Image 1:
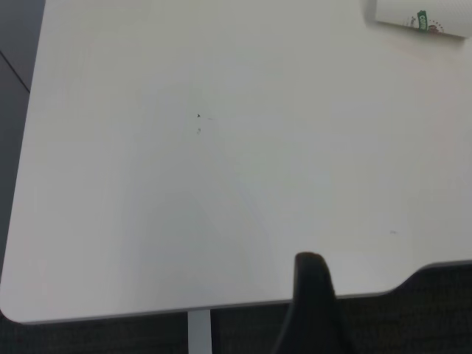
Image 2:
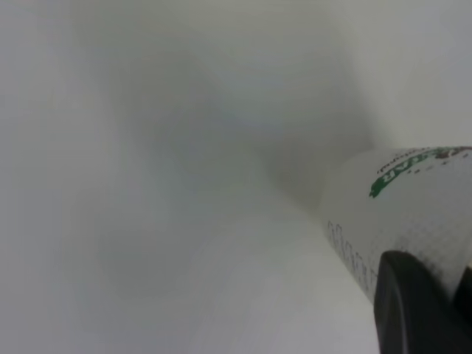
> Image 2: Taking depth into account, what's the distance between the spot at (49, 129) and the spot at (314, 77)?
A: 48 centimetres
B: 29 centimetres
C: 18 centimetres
C
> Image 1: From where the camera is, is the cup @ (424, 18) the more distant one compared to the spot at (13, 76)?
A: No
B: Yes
A
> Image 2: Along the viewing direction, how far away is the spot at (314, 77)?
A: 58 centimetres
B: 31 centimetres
B
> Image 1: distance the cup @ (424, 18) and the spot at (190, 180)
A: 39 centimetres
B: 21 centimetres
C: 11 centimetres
A
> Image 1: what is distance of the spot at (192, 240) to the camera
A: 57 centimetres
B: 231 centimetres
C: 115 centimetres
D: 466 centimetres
A
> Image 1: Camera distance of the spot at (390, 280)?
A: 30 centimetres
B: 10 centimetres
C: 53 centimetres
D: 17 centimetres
C
